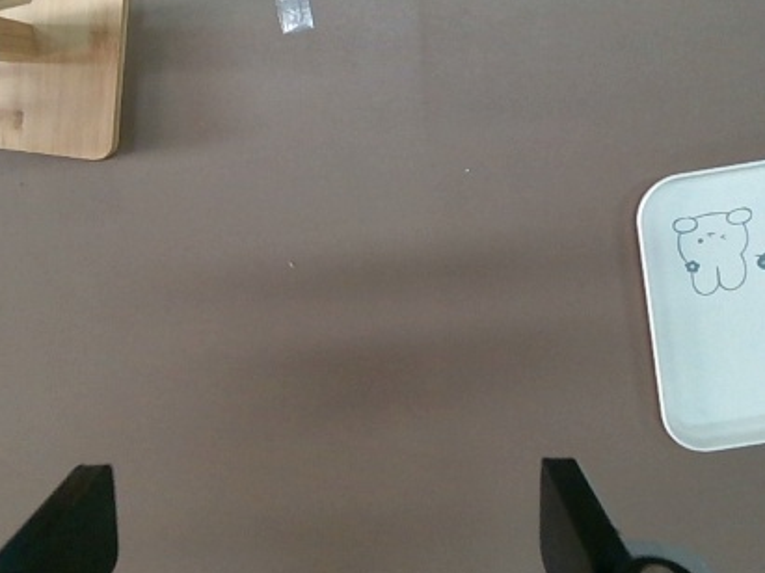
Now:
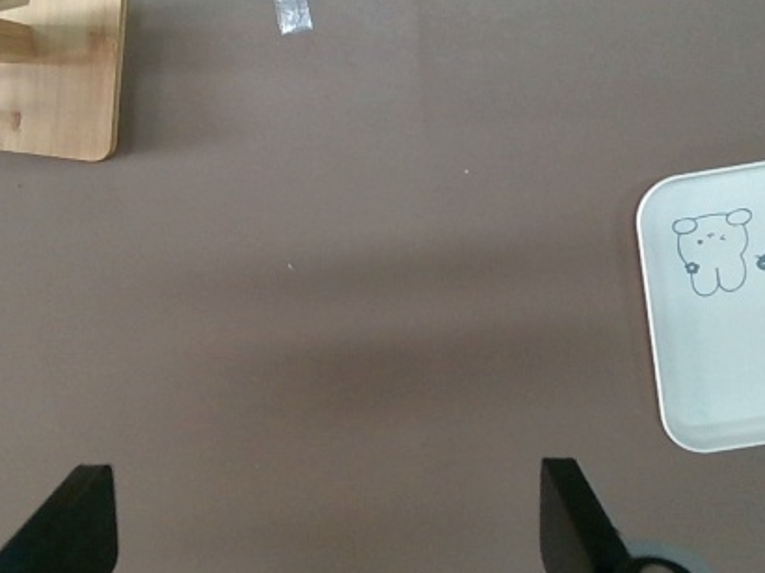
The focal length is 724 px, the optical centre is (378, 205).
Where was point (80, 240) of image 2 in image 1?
[82, 239]
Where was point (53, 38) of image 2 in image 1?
[55, 36]
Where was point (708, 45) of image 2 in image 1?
[708, 45]
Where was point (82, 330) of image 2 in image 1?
[84, 328]
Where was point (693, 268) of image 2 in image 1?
[693, 267]
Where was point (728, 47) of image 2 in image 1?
[729, 46]
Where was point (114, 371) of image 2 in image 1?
[115, 369]
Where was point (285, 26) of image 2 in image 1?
[287, 26]
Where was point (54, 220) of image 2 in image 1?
[56, 219]
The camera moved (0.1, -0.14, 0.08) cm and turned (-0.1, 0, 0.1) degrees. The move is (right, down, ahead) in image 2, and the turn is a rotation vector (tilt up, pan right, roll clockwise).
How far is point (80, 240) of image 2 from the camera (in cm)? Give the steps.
In image 1: (82, 239)
Lens distortion: small
Without the rotation = (82, 239) rotated by (0.1, 0, -0.1) degrees = (82, 238)
Parallax in x = 82 − 80 = 2 px, too small to triangulate
Depth by eye ≈ 55.7 cm
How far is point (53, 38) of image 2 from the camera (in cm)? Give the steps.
In image 1: (55, 36)
Lens distortion: small
Without the rotation = (55, 36) rotated by (0.1, 0, -0.1) degrees = (55, 35)
Parallax in y = 35 − 38 = -3 px, too small to triangulate
Depth by eye ≈ 52.7 cm
